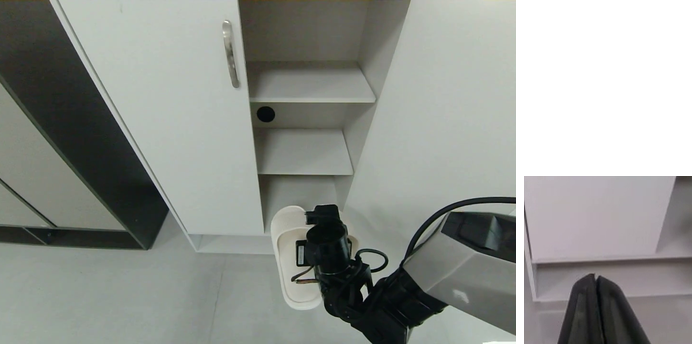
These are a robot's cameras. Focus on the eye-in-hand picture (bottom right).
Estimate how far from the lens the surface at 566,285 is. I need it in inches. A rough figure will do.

about 28 in

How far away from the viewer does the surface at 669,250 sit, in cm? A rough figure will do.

about 63 cm

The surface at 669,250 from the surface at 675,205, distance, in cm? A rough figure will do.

about 13 cm

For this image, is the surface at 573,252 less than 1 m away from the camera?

yes

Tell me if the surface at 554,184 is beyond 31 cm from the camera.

yes

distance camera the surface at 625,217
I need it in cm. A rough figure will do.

about 55 cm

